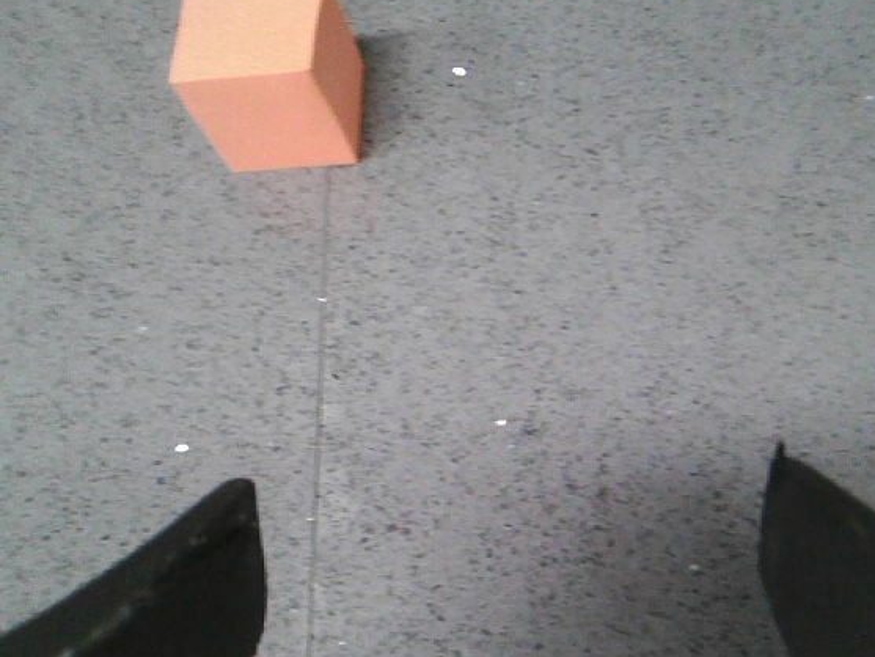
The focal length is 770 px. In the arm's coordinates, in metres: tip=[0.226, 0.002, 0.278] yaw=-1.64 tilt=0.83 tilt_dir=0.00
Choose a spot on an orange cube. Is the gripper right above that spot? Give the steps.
Orange cube: at (267, 63)
Going straight down, the gripper lands at: (552, 629)
Gap right in the image: about -0.104 m
Gap up in the image: about 0.207 m
Image right, in the arm's axes = (cos(yaw), sin(yaw)) = (cos(-1.64), sin(-1.64)) = (-0.069, -0.998)
Image up, in the arm's axes = (-sin(yaw), cos(yaw)) = (0.998, -0.069)
Move = gap right * image right + gap up * image up = -0.104 * (-0.069, -0.998) + 0.207 * (0.998, -0.069) = (0.214, 0.090) m
Goal = tip + move = (0.226, 0.002) + (0.214, 0.090) = (0.440, 0.092) m
Length of the move = sqrt(0.214^2 + 0.090^2) = 0.232 m
Lined up (within 0.02 m)? 0.232 >= 0.02, so no
